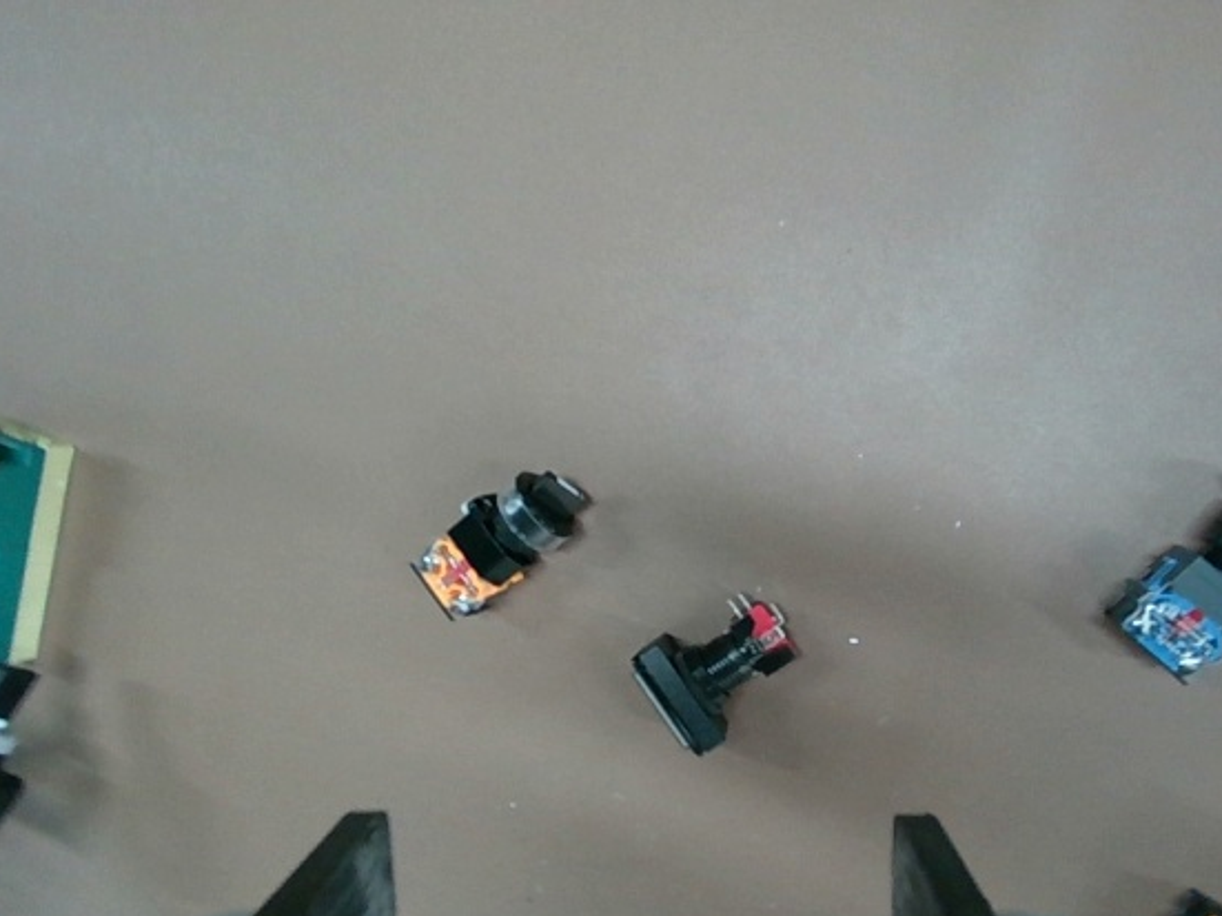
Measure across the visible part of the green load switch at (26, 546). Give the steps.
True size ≈ 12.6 cm
Edge pixels: (26, 429), (26, 662)
Size in pixels = 662 - 429 = 233 px
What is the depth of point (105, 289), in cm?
42.6
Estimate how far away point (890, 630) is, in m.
0.37
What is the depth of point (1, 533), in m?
0.42
